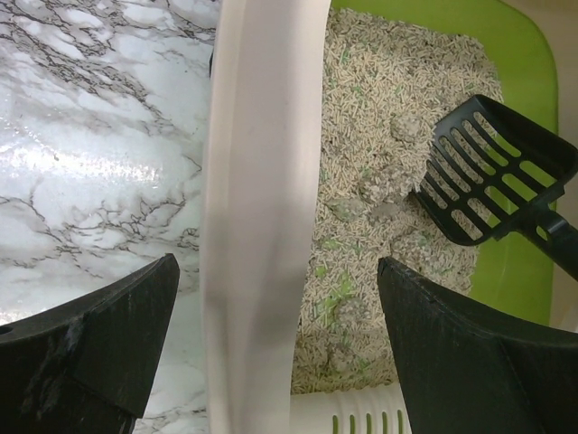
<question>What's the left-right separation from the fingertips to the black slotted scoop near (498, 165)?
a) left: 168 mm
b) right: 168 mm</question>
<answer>b</answer>
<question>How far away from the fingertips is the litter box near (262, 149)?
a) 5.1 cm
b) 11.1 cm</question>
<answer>a</answer>
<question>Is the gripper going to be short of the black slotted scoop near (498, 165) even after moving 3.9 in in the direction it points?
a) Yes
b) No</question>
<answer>a</answer>
